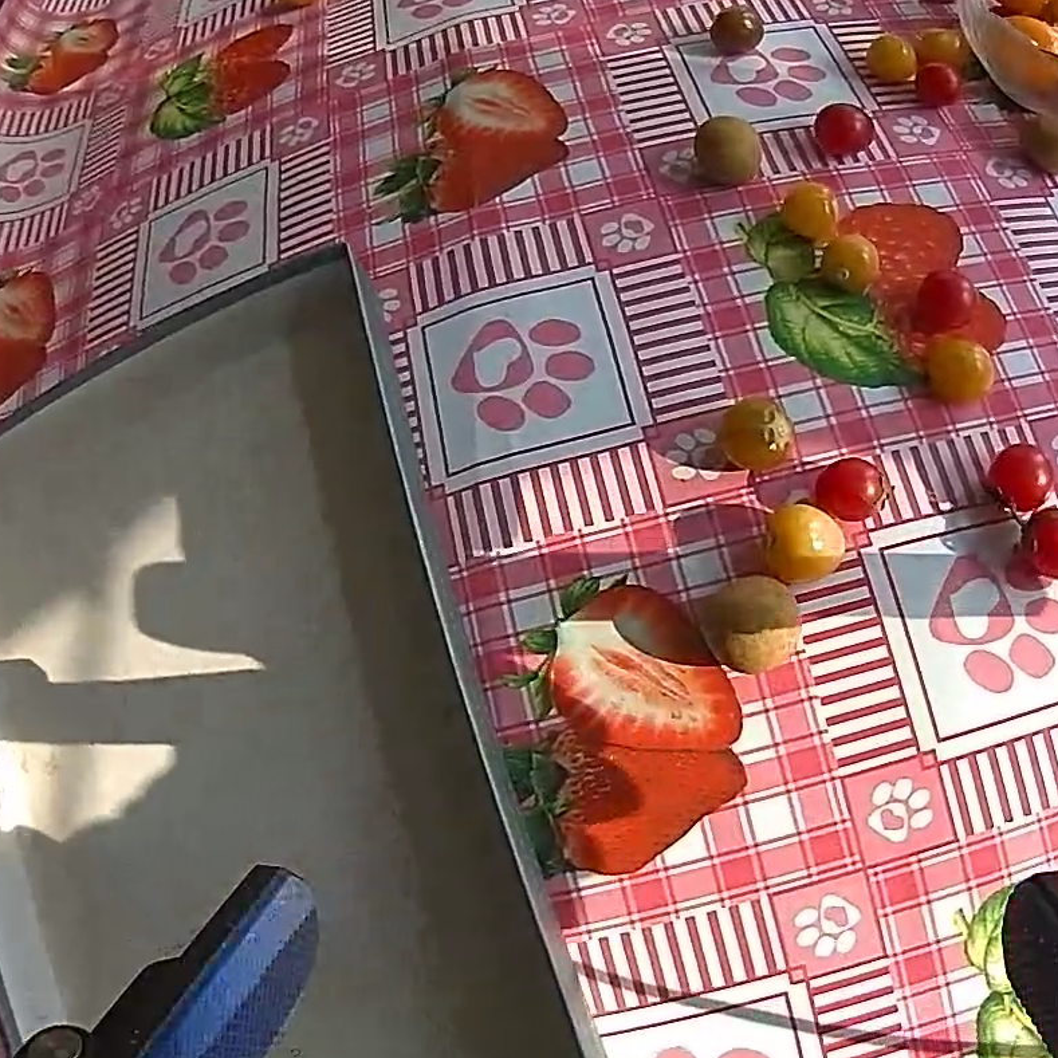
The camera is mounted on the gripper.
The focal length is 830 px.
### Suppose a fan blew on the brown fruit at (754, 630) from the side that faces away from the centre of the picture. Which way would it get pushed, right or left?
left

### If the camera panned left, would the white tray at (203, 660)'s distance from the centre of the view grow?
no

### If the brown fruit at (754, 630) were slid sideways to the farther side edge of the photo, which edge would it reach, right or left?
left

